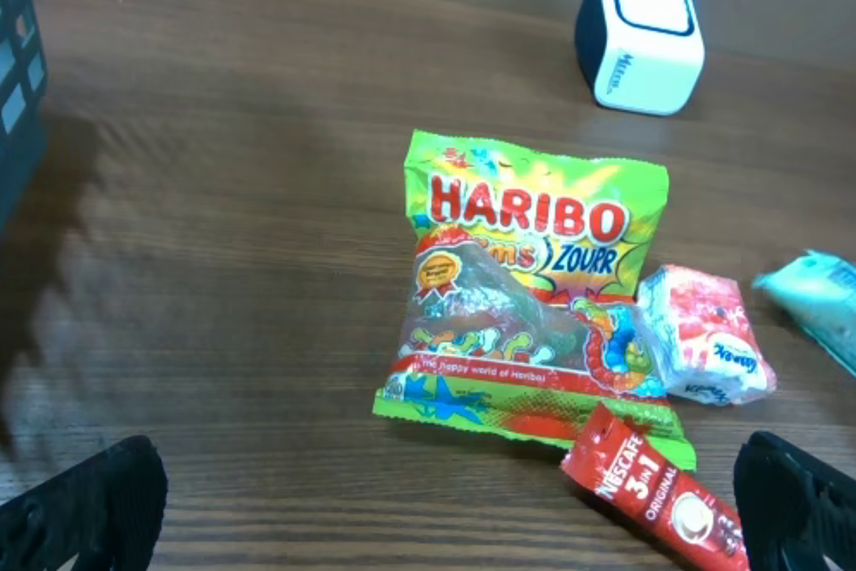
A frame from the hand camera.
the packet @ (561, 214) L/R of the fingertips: right
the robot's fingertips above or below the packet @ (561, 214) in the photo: below
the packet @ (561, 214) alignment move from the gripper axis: right: 5.6 cm / down: 3.0 cm
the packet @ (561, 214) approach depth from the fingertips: 20.3 cm
